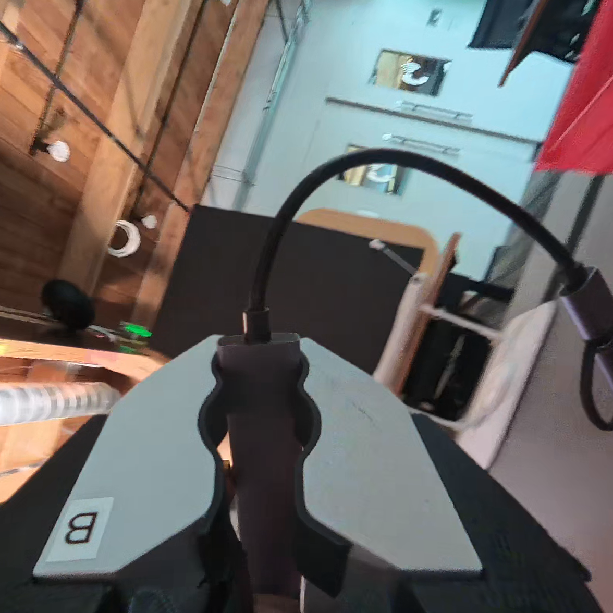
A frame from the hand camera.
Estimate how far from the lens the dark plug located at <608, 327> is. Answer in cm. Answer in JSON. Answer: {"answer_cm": 13.6}
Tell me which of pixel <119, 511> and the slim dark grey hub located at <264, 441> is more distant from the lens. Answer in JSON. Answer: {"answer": "slim dark grey hub located at <264, 441>"}
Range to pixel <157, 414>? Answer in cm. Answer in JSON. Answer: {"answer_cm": 9.4}
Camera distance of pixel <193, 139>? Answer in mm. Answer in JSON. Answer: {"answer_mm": 4798}
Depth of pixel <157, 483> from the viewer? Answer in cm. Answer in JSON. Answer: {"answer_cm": 7.5}
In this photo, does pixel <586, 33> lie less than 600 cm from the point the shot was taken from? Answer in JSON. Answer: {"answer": true}
